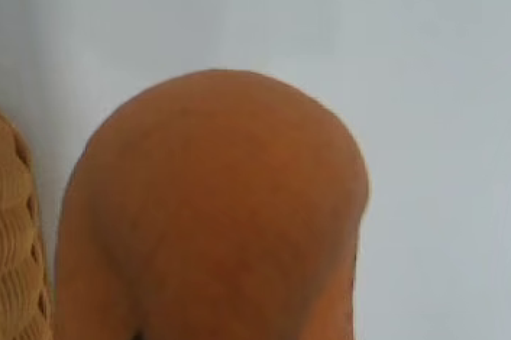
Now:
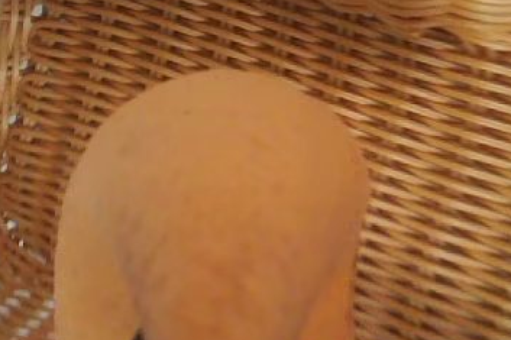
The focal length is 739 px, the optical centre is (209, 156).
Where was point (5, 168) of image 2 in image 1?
out of view
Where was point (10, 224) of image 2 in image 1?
out of view
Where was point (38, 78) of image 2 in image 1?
out of view
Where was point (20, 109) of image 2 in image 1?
out of view
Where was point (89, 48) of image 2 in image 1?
out of view
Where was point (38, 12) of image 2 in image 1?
out of view
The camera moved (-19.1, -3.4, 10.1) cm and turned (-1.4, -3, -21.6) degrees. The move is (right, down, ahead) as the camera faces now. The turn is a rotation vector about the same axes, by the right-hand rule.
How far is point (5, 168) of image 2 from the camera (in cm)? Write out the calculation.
In image 1: out of view, so can't triangulate
Estimated depth ≈ 28.6 cm
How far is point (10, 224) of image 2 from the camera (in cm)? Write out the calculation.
In image 1: out of view, so can't triangulate
Estimated depth ≈ 28.8 cm
